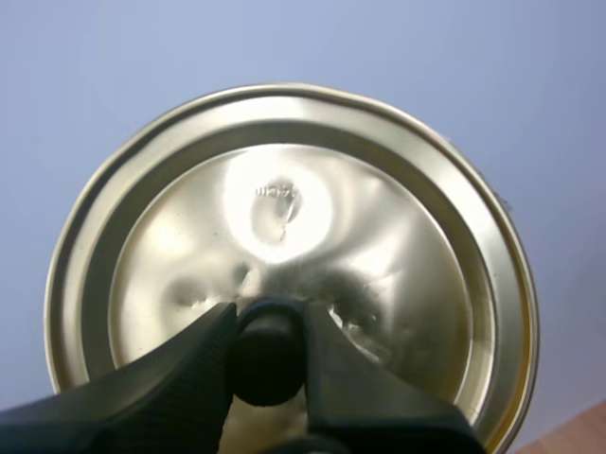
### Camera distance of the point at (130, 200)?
The camera is 15.0cm from the point at (130, 200).

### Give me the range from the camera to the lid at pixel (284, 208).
Estimated at 14.7cm.

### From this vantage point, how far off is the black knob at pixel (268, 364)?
About 10.8cm from the camera.

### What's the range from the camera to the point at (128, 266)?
Roughly 15.5cm.

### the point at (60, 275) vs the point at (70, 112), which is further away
Farther: the point at (70, 112)

